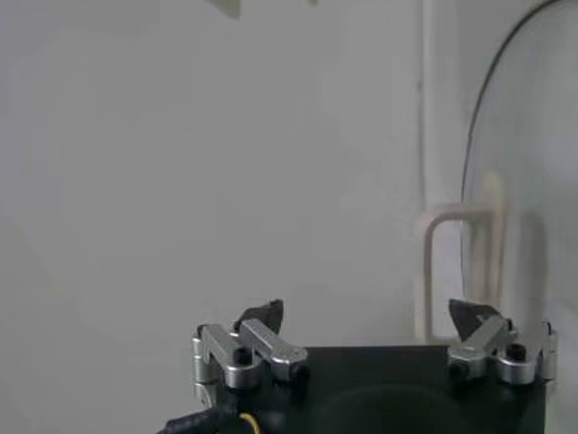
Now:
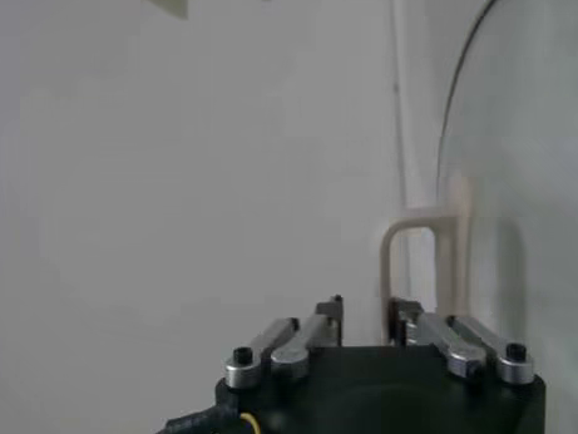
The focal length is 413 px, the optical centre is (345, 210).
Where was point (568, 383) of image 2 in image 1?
out of view
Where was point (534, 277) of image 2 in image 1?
[554, 267]
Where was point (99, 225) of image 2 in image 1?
[132, 207]
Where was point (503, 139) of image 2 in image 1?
[530, 143]
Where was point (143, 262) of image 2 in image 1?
[172, 244]
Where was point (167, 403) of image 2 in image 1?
[189, 378]
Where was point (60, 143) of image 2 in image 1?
[98, 128]
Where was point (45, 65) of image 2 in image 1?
[87, 53]
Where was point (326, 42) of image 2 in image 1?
[355, 39]
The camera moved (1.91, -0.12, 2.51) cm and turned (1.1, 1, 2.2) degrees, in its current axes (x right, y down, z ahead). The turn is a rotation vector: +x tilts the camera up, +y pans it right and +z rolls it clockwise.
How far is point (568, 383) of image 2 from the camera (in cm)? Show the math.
In image 1: out of view, so can't triangulate
Depth by eye: about 17.3 cm
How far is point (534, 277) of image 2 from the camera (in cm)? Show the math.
In image 1: (554, 267)
Lens distortion: small
With the camera's turn undone = (554, 267) rotated by (-1.1, -1, -2.2) degrees = (548, 267)
Disparity in x = 548 - 534 = 14 px
Pixels from centre = 548 - 345 = 203 px
Depth = (focal length * move right - pixels from centre * move ahead) / disparity = (413 * 1.91 - 203 * 2.51) / 14 = (788.83 - 509.53) / 14 = 279.3 / 14 = 19.9 cm
